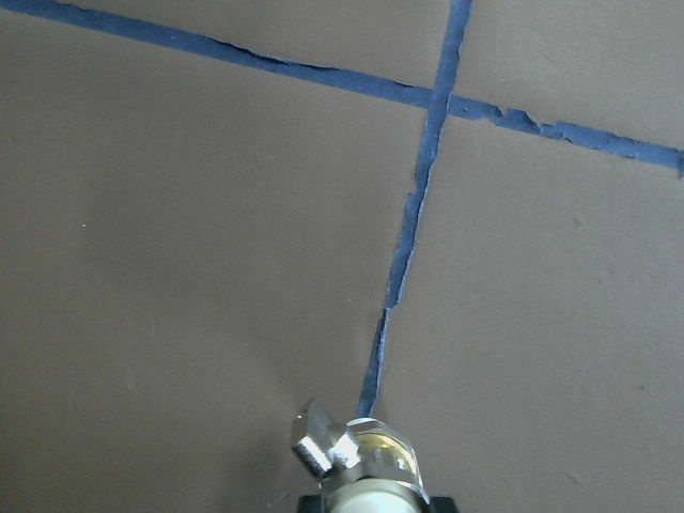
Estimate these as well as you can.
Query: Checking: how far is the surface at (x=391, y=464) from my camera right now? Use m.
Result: roughly 0.193 m
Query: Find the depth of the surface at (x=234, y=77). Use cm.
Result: roughly 24.7 cm
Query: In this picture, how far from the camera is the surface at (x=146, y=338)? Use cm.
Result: roughly 24.5 cm
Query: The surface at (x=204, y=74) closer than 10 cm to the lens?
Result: no
